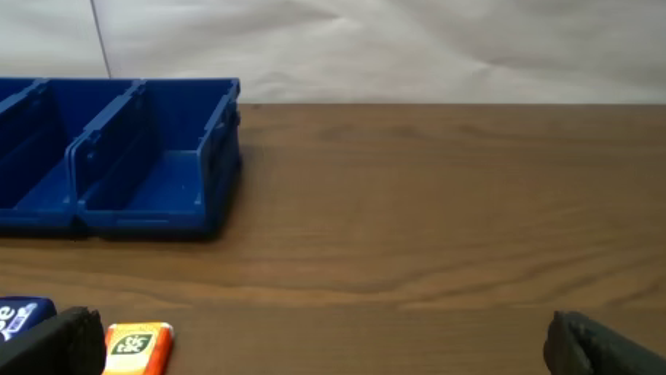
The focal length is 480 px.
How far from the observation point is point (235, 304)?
0.342 metres

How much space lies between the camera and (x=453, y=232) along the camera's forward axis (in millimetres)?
416

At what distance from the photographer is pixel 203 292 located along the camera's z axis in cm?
35.1

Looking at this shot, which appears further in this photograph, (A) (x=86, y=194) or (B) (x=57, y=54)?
(B) (x=57, y=54)

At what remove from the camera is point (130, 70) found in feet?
2.131

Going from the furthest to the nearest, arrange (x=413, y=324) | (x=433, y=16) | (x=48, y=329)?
1. (x=433, y=16)
2. (x=413, y=324)
3. (x=48, y=329)

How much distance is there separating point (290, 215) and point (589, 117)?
44.5 centimetres

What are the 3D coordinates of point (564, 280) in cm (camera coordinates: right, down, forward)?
(17.8, 7.2, 36.8)

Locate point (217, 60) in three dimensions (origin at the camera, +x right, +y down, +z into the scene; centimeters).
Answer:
(-15.8, -17.4, 64.5)

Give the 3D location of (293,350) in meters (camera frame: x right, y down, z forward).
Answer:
(-0.025, 0.104, 0.309)

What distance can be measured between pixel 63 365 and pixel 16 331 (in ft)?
0.716

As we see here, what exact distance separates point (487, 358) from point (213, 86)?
1.170ft

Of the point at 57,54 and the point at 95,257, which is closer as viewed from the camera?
the point at 95,257

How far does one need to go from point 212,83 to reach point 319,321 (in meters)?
0.278

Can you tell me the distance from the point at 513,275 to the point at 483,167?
17.0 centimetres

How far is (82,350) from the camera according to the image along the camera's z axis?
9.1 cm

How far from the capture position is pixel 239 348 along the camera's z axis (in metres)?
0.311

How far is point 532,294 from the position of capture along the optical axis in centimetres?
35.7

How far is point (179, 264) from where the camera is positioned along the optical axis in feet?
1.230

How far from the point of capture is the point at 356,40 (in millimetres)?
635

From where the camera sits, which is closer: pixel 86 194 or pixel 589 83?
pixel 86 194

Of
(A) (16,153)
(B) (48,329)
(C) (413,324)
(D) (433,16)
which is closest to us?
(B) (48,329)

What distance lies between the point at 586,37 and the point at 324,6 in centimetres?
36.3
